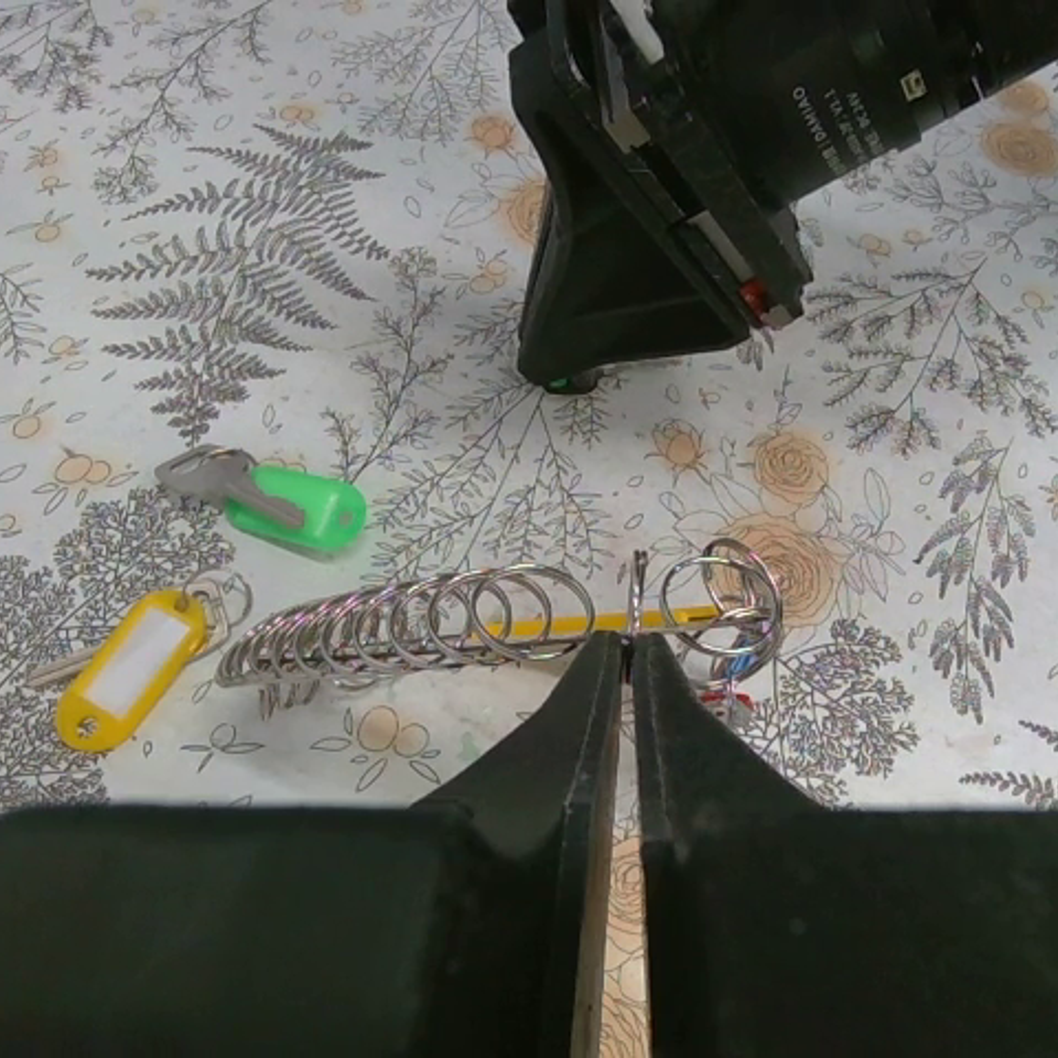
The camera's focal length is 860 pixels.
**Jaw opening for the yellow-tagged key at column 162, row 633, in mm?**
Around 21 mm

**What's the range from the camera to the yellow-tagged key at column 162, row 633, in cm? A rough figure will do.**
Around 24 cm

